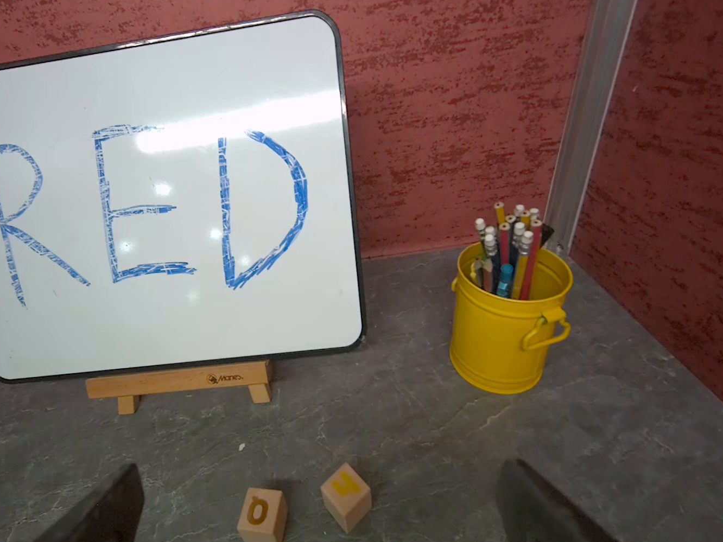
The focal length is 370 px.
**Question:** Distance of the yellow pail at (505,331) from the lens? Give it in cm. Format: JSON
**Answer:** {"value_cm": 34.3}

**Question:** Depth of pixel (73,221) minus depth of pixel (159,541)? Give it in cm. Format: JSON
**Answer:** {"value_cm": 5.1}

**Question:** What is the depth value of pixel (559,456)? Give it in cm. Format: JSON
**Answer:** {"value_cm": 33.7}

